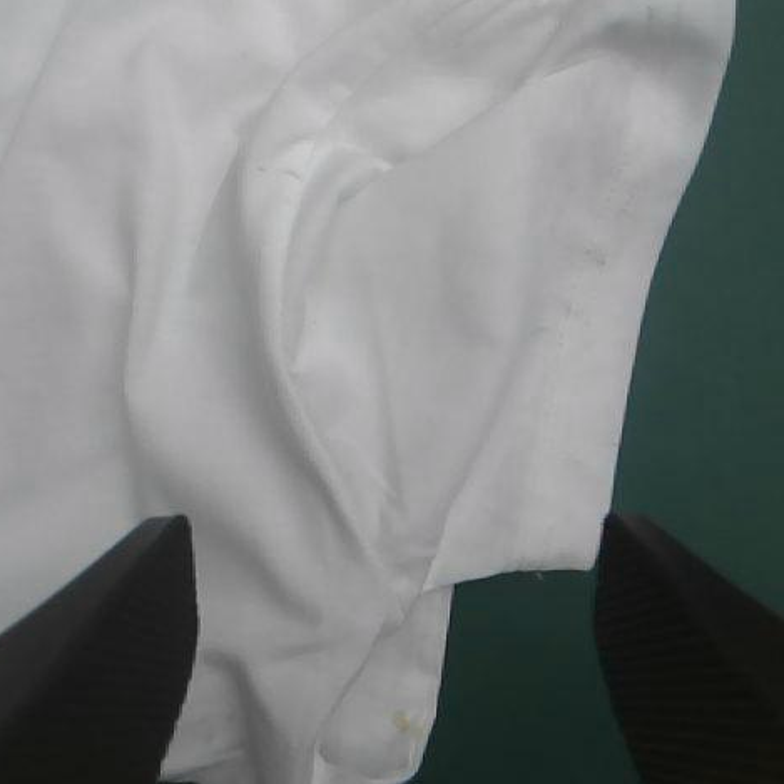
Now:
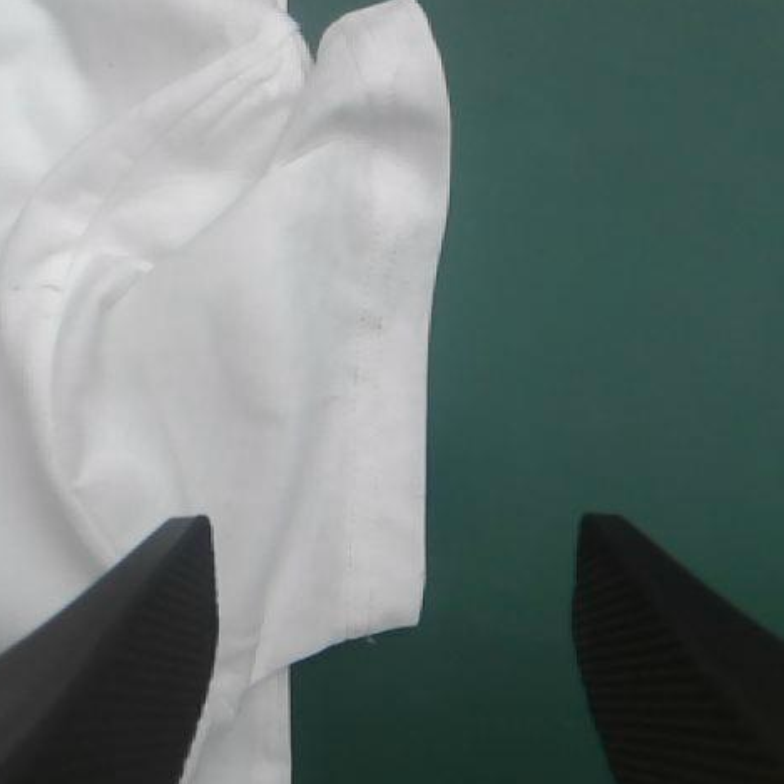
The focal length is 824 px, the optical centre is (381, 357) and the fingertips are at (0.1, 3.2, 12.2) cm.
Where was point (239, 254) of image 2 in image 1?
[480, 166]
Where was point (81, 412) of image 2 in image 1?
[305, 300]
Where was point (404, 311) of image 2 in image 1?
[632, 250]
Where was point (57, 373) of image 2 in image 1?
[290, 259]
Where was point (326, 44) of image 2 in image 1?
out of view
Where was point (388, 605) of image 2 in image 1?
[564, 545]
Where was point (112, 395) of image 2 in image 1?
[334, 290]
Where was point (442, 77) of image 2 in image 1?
[729, 2]
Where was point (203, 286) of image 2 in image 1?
[438, 194]
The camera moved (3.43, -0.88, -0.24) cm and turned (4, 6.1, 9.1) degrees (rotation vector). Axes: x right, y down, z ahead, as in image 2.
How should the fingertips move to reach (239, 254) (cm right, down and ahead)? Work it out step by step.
In image 1: (480, 166)
Lens distortion: small
Corrected for the turn = (480, 166) rotated by (-4, -6.1, -9.1) degrees = (365, 220)
Disparity in x = 365 - 239 = 126 px
Pixels from centre = 365 - 381 = -16 px
Depth = (focal length × move right - pixels from centre × move ahead) / disparity = (824 × 3.43 - (-16) × (-0.24)) / 126 = (2826.32 - 3.84) / 126 = 2822.48 / 126 = 22.4 cm
Right of the camera = (x - centre x) × depth / focal length = (239 - 381) × 22.4 / 824 = -3.9 cm
Down from the camera = (y - centre y) × depth / focal length = (254 - 357) × 22.4 / 824 = -2.8 cm
Offset = (right, down, depth) - fingertips = (-3.9, -2.8, 22.4) - (0.1, 3.2, 12.2) = (-4.0, -6.0, 10.2) cm
Would closing now pinch that exact spot? no
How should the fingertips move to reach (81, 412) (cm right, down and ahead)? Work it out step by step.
In image 1: (305, 300)
Lens distortion: small
Corrected for the turn = (305, 300) rotated by (-4, -6.1, -9.1) degrees = (212, 377)
Disparity in x = 212 - 81 = 131 px
Pixels from centre = 212 - 381 = -169 px
Depth = (focal length × move right - pixels from centre × move ahead) / disparity = (824 × 3.43 - (-169) × (-0.24)) / 131 = (2826.32 - 40.56) / 131 = 2785.76 / 131 = 21.3 cm
Right of the camera = (x - centre x) × depth / focal length = (81 - 381) × 21.3 / 824 = -7.8 cm
Down from the camera = (y - centre y) × depth / focal length = (412 - 357) × 21.3 / 824 = 1.4 cm
Offset = (right, down, depth) - fingertips = (-7.8, 1.4, 21.3) - (0.1, 3.2, 12.2) = (-7.9, -1.8, 9.1) cm
Would closing now pinch that exact spot? no
